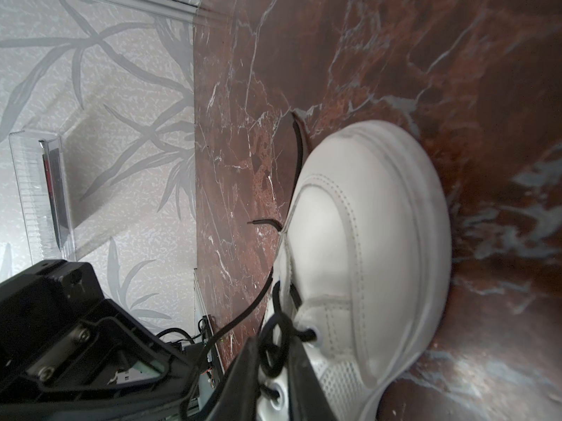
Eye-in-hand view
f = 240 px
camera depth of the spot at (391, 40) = 0.122 m
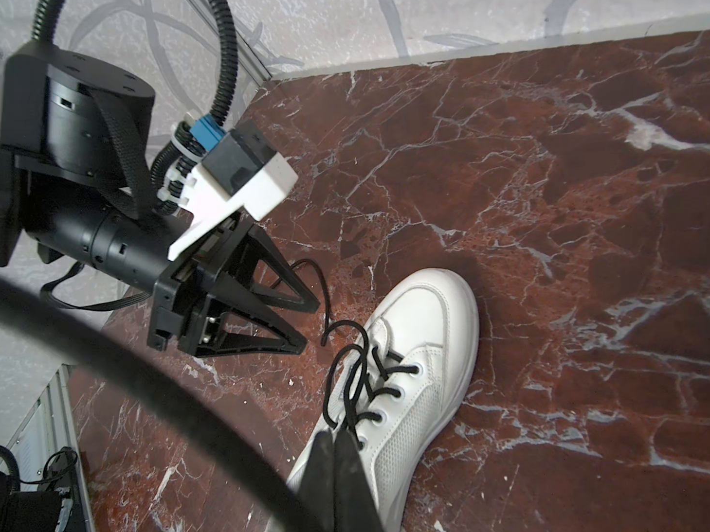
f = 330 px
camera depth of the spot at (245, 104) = 0.737 m
